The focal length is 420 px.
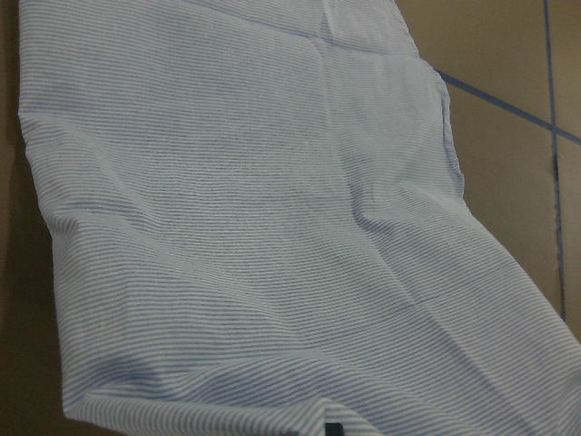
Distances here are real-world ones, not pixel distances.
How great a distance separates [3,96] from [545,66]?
630mm

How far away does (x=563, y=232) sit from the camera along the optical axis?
0.535m

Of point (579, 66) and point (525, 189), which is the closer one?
point (525, 189)

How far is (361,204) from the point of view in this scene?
1.046 feet

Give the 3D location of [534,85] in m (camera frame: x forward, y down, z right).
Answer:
(0.554, -0.177, 0.320)

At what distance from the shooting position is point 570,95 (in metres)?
0.599

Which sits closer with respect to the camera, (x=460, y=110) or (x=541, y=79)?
(x=460, y=110)

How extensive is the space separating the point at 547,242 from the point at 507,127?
0.490ft

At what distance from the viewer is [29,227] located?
233 mm

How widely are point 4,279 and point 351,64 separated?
0.992ft

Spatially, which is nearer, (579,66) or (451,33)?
(451,33)

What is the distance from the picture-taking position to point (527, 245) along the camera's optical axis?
1.617ft

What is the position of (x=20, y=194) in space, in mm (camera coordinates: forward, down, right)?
(232, -14, -149)

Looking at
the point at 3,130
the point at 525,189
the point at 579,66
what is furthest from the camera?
the point at 579,66

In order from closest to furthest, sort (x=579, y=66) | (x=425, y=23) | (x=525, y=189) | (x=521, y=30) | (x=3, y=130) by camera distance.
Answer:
(x=3, y=130) < (x=425, y=23) < (x=525, y=189) < (x=521, y=30) < (x=579, y=66)

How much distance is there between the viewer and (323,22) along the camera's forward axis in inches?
13.96

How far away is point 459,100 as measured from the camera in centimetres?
46.8

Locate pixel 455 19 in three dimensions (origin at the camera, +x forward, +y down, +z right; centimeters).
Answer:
(49.1, -23.4, 19.1)

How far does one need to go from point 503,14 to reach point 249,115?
0.442 metres

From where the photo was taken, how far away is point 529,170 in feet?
1.699

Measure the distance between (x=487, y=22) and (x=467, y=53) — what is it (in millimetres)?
71

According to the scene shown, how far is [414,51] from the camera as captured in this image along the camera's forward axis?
0.434 m

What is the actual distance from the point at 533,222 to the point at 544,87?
7.78 inches
